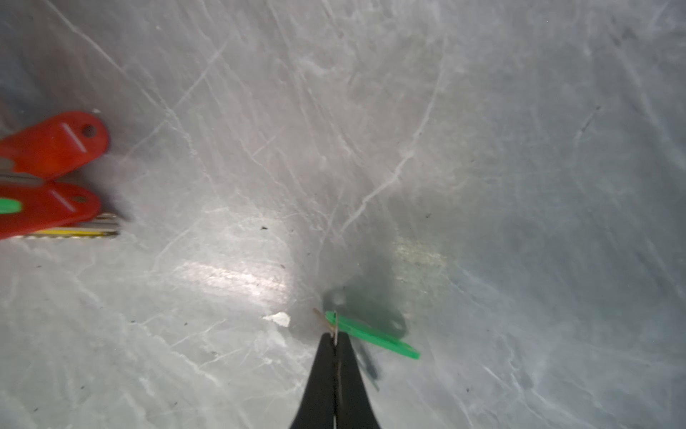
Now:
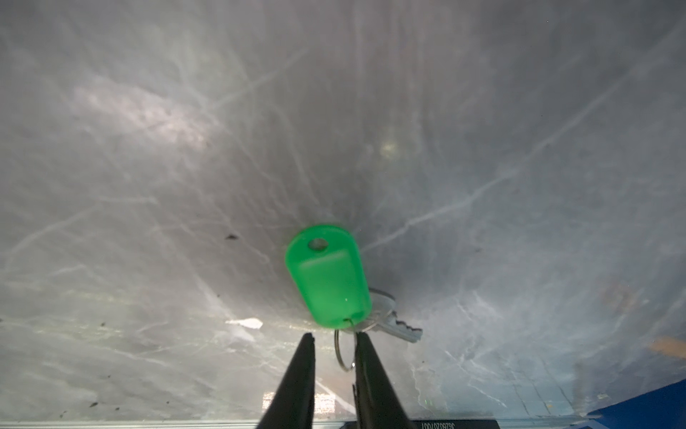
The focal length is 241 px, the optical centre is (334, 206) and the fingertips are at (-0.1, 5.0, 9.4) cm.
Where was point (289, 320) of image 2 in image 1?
[309, 315]
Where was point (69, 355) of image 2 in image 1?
[157, 367]
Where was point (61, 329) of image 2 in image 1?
[162, 331]
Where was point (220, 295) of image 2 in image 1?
[258, 284]
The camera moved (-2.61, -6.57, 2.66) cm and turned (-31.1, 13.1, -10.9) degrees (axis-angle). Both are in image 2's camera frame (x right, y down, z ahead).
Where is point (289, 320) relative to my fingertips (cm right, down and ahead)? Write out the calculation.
In image 1: (309, 315)
Lens distortion: small
Without the rotation = (309, 315) rotated by (31.1, -13.1, 10.9) degrees = (247, 168)
Shift in y = 168 − 320 = -152 px
Pixels from centre = 168 − 206 = -38 px
Depth = (focal length × move down − pixels from centre × move ahead) ÷ shift = (241 × (-6.57) − (-38) × 2.66) ÷ (-152) = (-1583.37 − (-101.08)) ÷ (-152) = -1482.29 ÷ (-152) = 9.8 cm
Right of the camera ≈ -1.8 cm
Down from the camera ≈ 4.3 cm
Offset = (right, down, depth) − fingertips = (-1.8, 4.3, 9.8) − (-0.1, 5.0, 9.4) = (-1.7, -0.7, 0.4) cm
Between the fingers? maybe
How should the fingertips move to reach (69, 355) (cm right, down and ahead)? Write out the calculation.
In image 1: (157, 367)
Lens distortion: small
Without the rotation = (157, 367) rotated by (31.1, -13.1, 10.9) degrees = (77, 192)
Shift in y = 192 − 355 = -163 px
Pixels from centre = 192 − 206 = -14 px
Depth = (focal length × move down − pixels from centre × move ahead) ÷ shift = (241 × (-6.57) − (-14) × 2.66) ÷ (-163) = (-1583.37 − (-37.24)) ÷ (-163) = -1546.13 ÷ (-163) = 9.5 cm
Right of the camera ≈ -10.5 cm
Down from the camera ≈ 5.5 cm
Offset = (right, down, depth) − fingertips = (-10.5, 5.5, 9.5) − (-0.1, 5.0, 9.4) = (-10.4, 0.5, 0.1) cm
Between the fingers? no
